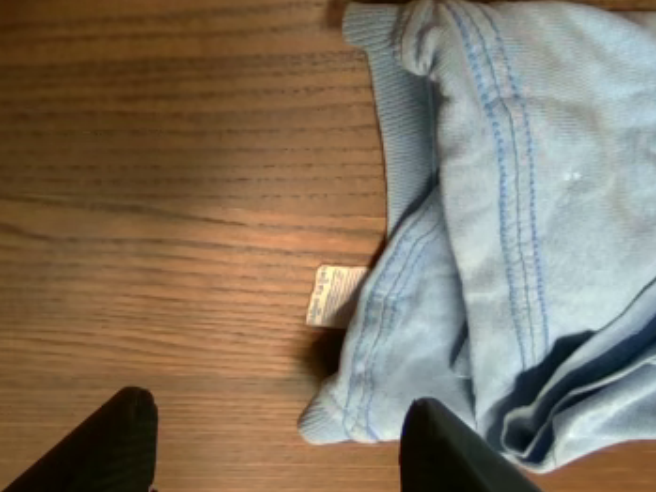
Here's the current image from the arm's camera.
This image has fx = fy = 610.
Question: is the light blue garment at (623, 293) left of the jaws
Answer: No.

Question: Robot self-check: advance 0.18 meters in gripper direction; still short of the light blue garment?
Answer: No.

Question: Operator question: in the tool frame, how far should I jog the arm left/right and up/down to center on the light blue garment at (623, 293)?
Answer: Right: 0.120 meters and down: 0.050 meters.

